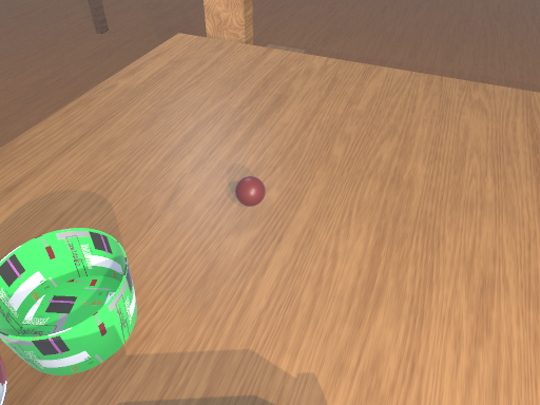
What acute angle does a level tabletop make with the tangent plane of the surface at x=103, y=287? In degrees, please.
0

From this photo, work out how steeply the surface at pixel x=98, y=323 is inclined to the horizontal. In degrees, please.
88

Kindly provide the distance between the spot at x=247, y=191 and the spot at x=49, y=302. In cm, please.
25

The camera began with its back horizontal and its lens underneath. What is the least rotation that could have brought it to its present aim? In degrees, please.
48

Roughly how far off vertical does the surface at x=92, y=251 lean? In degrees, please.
4

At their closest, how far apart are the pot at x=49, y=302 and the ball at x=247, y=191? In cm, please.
17

